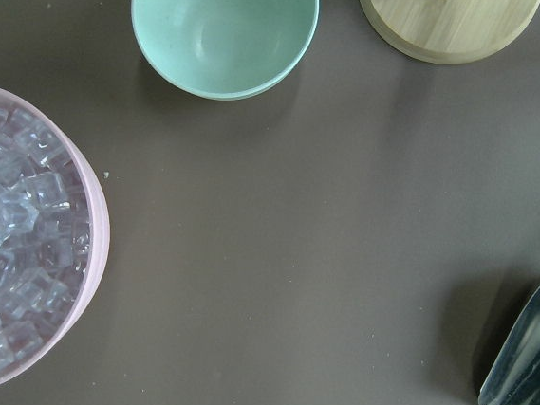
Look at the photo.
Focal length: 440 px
Identify whichever of the spot at pixel (243, 358) and the spot at pixel (306, 42) lies farther from the camera. Use a full sentence. Answer: Between the spot at pixel (243, 358) and the spot at pixel (306, 42), the one lying at greater depth is the spot at pixel (243, 358).
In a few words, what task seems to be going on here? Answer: Probably scooping or transferring ice-like cubes
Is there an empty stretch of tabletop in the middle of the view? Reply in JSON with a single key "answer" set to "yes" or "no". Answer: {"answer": "yes"}
distance camera the spot at (534, 368)
Answer in cm. Use a full sentence. Answer: The spot at (534, 368) appears at a camera distance of 33cm.
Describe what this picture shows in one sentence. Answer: A grey-brown surface seen from above holds a pink-rimmed container of clear cubes on the left, a mint-green bowl at the top, part of a round wooden item at the upper right, and a shiny object at the lower right edge.
